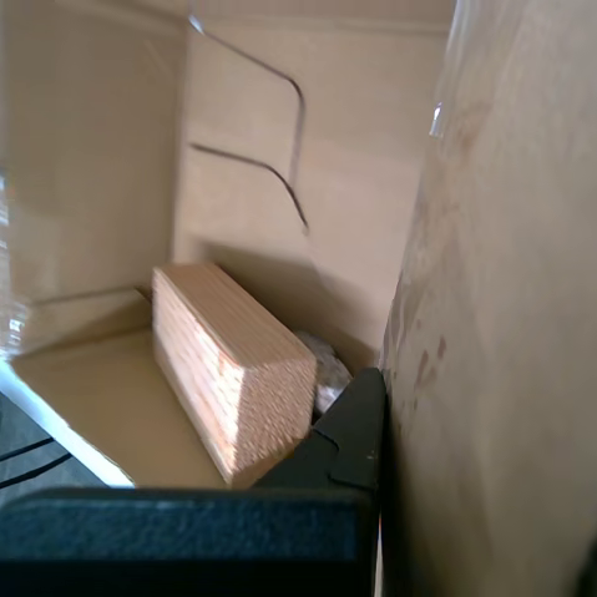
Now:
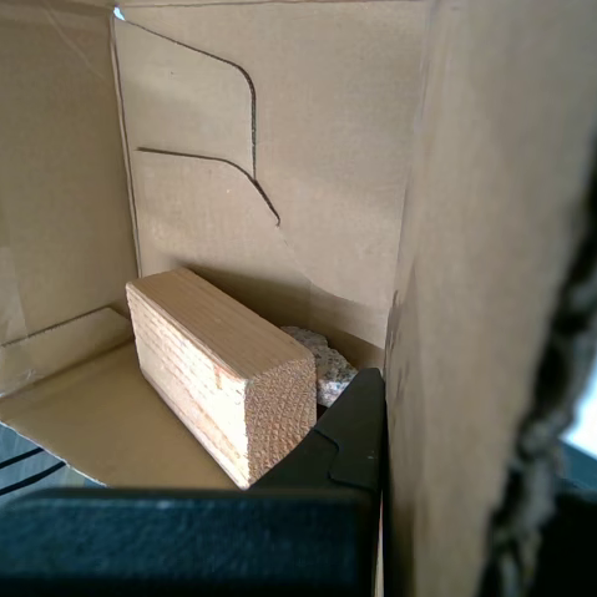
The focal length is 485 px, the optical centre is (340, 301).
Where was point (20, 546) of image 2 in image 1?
on the gripper
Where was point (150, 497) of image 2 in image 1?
on the gripper
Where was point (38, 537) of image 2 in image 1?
on the gripper
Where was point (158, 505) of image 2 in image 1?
on the gripper
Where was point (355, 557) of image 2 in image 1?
on the gripper
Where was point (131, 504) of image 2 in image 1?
on the gripper
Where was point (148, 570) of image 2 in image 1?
on the gripper
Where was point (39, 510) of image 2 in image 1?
on the gripper
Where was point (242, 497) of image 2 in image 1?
on the gripper
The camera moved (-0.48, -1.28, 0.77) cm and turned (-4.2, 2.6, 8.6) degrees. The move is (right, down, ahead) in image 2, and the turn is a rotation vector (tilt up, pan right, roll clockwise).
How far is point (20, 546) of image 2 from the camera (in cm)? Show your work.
Same point in image 1: it moves with the camera, so can't triangulate
Depth by eye ≈ 3.4 cm
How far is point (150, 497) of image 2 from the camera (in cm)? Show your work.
Same point in image 1: it moves with the camera, so can't triangulate
Depth by eye ≈ 3.3 cm
